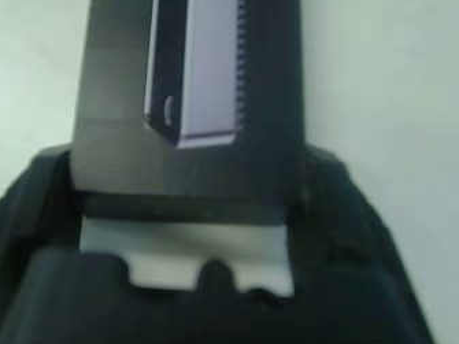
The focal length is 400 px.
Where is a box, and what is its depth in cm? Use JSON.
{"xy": [189, 129], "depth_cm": 9.3}
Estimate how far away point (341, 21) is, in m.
0.140
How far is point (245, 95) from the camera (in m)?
0.096
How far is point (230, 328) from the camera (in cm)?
4.9
